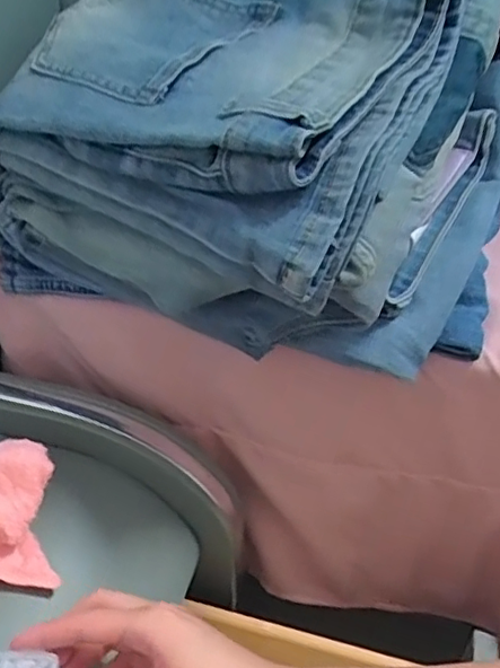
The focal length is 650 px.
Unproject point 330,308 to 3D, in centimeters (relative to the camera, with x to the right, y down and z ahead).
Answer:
(4.6, -1.5, 38.6)

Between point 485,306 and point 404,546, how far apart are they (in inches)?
7.87

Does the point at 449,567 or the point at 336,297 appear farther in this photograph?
the point at 449,567

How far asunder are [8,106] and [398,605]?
48.1cm

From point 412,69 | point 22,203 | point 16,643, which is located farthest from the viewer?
point 22,203

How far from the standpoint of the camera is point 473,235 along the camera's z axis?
42.7 centimetres

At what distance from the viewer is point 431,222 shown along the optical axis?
42.2cm

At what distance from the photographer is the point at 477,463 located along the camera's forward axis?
0.463 m

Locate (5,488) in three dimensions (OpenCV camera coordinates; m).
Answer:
(-0.148, 0.093, 0.384)

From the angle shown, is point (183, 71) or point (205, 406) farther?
point (205, 406)

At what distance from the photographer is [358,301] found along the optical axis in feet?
1.202

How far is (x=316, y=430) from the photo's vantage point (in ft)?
1.552

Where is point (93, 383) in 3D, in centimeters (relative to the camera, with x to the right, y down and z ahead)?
(-12.4, 3.9, 50.7)

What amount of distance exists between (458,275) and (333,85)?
0.142 m

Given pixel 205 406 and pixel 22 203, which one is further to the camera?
pixel 205 406

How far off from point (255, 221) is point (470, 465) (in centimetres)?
25.4

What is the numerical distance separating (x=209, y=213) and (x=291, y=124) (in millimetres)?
60

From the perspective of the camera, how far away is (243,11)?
0.428m

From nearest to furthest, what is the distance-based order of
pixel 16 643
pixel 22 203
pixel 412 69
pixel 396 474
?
1. pixel 16 643
2. pixel 412 69
3. pixel 22 203
4. pixel 396 474

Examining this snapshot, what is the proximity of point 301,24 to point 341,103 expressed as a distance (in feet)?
0.305

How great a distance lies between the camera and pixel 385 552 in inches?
20.05

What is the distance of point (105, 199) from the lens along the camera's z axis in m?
0.381

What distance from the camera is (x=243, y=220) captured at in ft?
1.074
